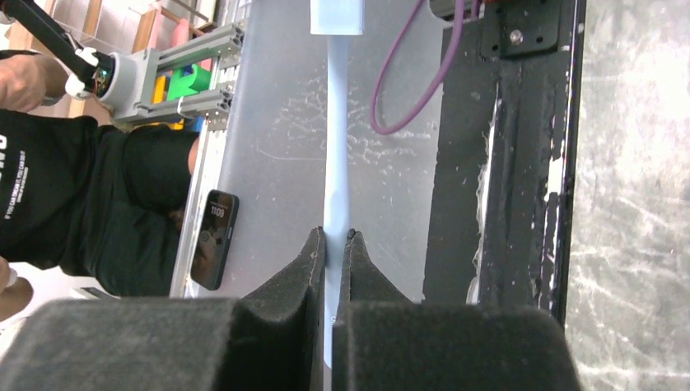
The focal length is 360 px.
Please tell me the depth of the spot at (139, 242) as seen from the camera.

0.845 m.

Does the camera see the spot at (96, 226) from a shorter distance than the spot at (446, 262)?

No.

What distance separates the spot at (608, 342) from the camera?

0.269 m.

What distance separates the spot at (147, 167) from the camera?

0.850 m.

What is the distance between the camera and the spot at (536, 198)?

0.314 m.

From the camera, how far is the spot at (459, 118)?

0.366 m.

